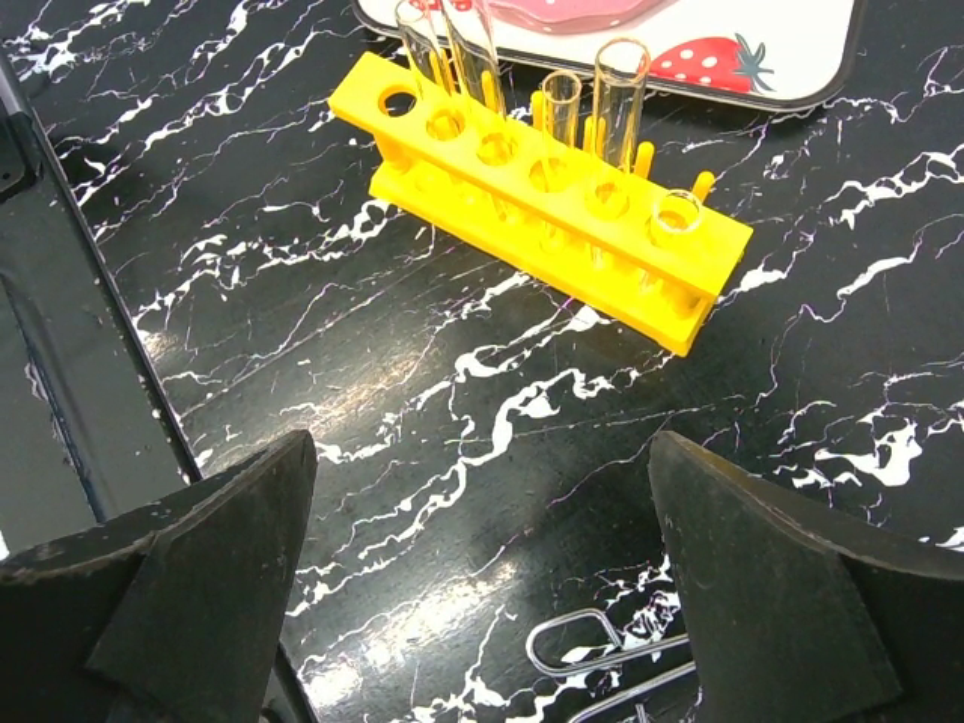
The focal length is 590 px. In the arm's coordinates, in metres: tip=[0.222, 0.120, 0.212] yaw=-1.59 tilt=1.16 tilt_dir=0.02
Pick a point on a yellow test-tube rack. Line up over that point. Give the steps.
Yellow test-tube rack: pixel (467, 176)
Where the gripper would land: (518, 499)
Offset right in the image ≈ -0.019 m
Offset up in the image ≈ 0.156 m
Image right, in the arm's axes = (cos(yaw), sin(yaw)) = (cos(-1.59), sin(-1.59)) = (-0.019, -1.000)
Image up, in the arm's axes = (-sin(yaw), cos(yaw)) = (1.000, -0.019)
Move = offset right · image right + offset up · image up = -0.019 · (-0.019, -1.000) + 0.156 · (1.000, -0.019) = (0.156, 0.016) m
Target = tip + move = (0.222, 0.120) + (0.156, 0.016) = (0.378, 0.136) m
Distance to move = √(0.156² + 0.016²) = 0.157 m
Already lined up (within 0.02 m)? 0.157 ≥ 0.02, so no
